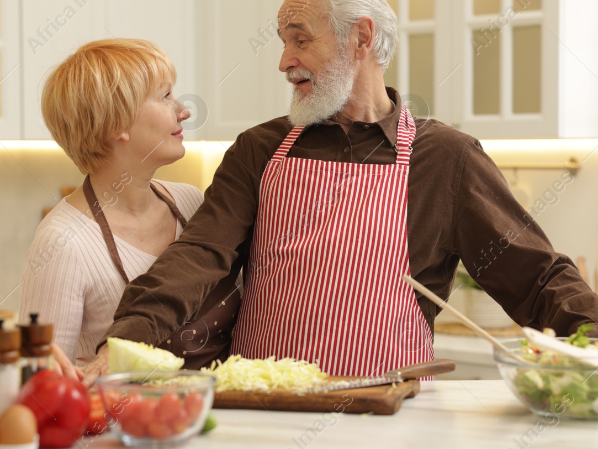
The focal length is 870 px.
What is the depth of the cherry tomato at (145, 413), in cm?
106.5
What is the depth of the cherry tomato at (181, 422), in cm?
107.3
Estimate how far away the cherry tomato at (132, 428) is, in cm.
107.4
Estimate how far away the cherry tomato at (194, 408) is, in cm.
107.9
